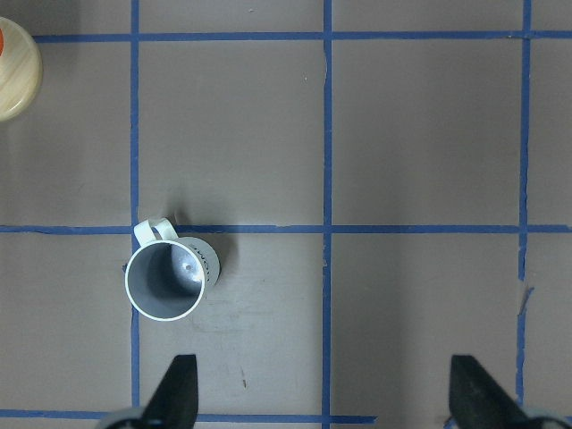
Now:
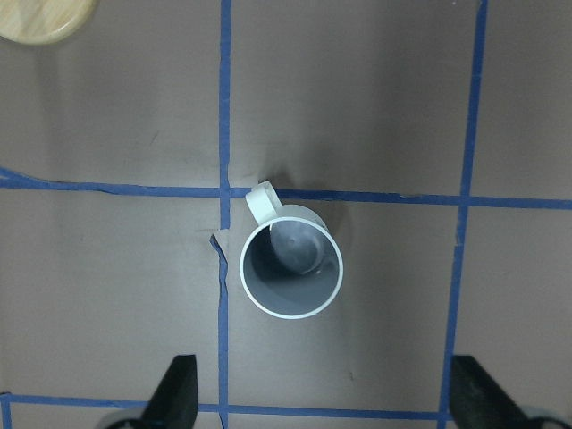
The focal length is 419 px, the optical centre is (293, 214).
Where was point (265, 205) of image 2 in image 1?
[147, 231]
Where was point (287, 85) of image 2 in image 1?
[181, 145]
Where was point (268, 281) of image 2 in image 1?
[163, 297]
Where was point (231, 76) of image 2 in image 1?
[139, 140]
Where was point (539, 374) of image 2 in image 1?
[408, 378]
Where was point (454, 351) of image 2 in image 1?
[331, 358]
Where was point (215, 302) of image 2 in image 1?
[129, 321]
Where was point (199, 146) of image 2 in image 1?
[115, 193]
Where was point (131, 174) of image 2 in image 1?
[62, 217]
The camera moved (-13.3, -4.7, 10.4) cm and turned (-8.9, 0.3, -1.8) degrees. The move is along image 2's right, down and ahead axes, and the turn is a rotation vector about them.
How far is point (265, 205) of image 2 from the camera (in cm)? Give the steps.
In image 1: (147, 231)
Lens distortion: small
Corrected for the turn = (147, 231) rotated by (8.9, -0.3, 1.8) degrees = (144, 161)
Parallax in x = 144 - 265 = -121 px
Pixels from centre = 144 - 293 = -149 px
Depth = (focal length × move right - pixels from centre × move ahead) / parallax = (419 × (-13.3) - (-149) × 10.4) / (-121) = (-5572.7 - (-1549.6)) / (-121) = -4023.1 / (-121) = 33.2 cm
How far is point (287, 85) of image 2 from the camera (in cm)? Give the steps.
In image 1: (181, 145)
Lens distortion: small
Corrected for the turn = (181, 145) rotated by (8.9, -0.3, 1.8) degrees = (178, 72)
Parallax in x = 178 - 287 = -109 px
Pixels from centre = 178 - 293 = -115 px
Depth = (focal length × move right - pixels from centre × move ahead) / parallax = (419 × (-13.3) - (-115) × 10.4) / (-109) = (-5572.7 - (-1196)) / (-109) = -4376.7 / (-109) = 40.2 cm
